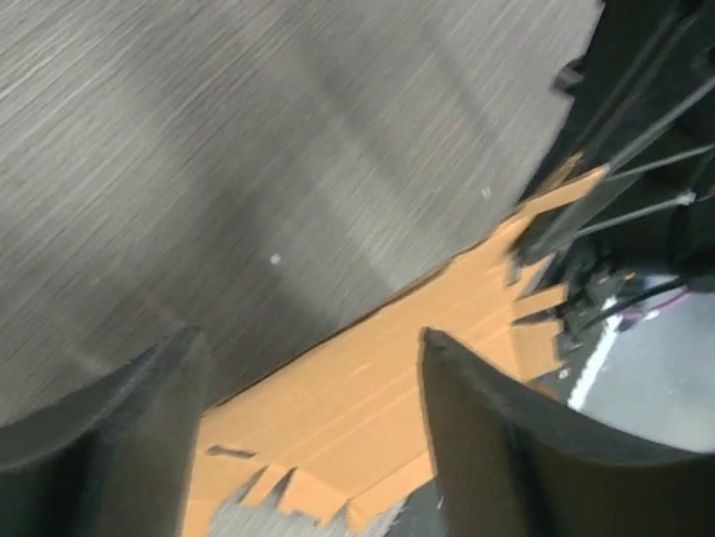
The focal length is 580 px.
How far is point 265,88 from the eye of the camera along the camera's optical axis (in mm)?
303

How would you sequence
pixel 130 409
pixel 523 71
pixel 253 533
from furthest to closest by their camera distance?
pixel 523 71 > pixel 253 533 > pixel 130 409

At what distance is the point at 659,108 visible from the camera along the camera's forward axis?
0.18m

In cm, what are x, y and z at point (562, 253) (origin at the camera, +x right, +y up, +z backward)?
(17.1, 1.2, -49.5)

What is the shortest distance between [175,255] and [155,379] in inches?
7.30

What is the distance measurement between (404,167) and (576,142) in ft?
0.62

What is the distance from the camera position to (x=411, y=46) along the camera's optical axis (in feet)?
1.22

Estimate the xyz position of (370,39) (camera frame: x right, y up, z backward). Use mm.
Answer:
(7, 138, -349)

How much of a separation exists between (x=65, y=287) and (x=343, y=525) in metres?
0.22

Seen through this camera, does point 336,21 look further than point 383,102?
No

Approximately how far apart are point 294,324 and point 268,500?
0.10 m

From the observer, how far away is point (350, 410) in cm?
24.7

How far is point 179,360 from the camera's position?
11.6cm

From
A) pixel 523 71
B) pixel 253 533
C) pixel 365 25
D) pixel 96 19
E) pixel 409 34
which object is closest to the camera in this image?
pixel 96 19

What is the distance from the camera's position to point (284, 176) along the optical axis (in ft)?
1.03

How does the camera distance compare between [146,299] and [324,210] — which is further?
[324,210]

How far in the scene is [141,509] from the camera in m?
0.09

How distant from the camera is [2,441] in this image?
0.07 meters

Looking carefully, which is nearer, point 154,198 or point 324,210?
point 154,198

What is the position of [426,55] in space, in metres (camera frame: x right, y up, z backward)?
(0.045, 0.139, -0.381)

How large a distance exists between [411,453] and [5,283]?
0.22 metres

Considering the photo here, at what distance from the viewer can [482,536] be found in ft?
0.31

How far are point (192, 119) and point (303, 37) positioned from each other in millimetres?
84
